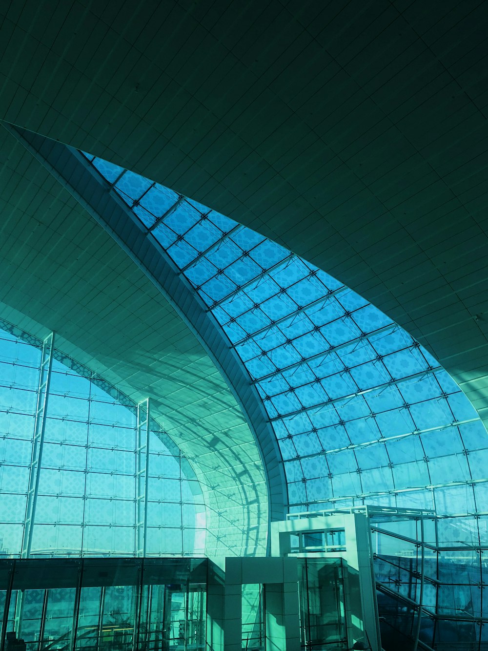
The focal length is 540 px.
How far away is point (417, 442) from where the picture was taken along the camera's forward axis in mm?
29562

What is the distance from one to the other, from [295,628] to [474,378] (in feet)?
37.7

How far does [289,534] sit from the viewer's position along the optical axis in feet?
84.3

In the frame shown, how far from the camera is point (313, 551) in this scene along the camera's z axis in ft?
82.9

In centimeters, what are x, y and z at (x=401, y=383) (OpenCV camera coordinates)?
(848, 313, 2920)

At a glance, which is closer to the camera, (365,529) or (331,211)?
(331,211)

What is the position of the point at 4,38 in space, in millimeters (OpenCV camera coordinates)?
(-6006, -7188, 13594)

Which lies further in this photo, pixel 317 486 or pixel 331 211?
pixel 317 486

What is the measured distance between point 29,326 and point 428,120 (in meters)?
27.3

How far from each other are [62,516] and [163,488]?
7.36m

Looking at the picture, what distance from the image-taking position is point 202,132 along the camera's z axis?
612 inches

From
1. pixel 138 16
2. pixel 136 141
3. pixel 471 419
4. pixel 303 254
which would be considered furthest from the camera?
pixel 471 419

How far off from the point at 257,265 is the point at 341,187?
37.4 ft

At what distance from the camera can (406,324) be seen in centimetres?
2031

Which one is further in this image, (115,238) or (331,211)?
(115,238)

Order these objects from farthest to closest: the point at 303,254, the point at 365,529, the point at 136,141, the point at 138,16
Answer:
the point at 365,529, the point at 303,254, the point at 136,141, the point at 138,16

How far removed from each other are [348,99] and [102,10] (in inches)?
249

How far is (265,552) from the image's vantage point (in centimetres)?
3500

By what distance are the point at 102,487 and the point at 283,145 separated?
87.7 feet

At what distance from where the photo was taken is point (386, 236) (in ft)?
57.1

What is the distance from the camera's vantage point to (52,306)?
30688 mm

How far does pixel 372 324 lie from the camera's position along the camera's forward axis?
27.8m

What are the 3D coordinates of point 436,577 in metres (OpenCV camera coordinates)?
(9.75, 12.77, 27.42)
